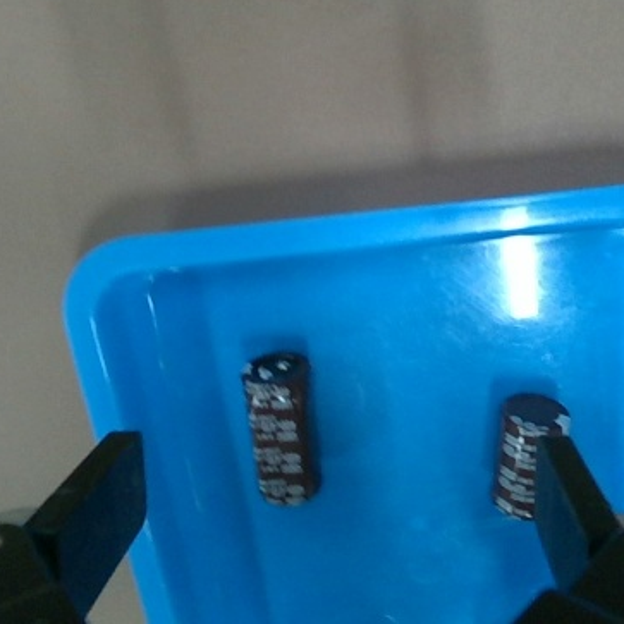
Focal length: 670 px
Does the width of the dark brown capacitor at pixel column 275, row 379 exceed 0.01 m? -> yes
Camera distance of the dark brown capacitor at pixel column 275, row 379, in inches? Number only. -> 10.9
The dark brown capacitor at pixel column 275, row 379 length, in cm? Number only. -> 6.7
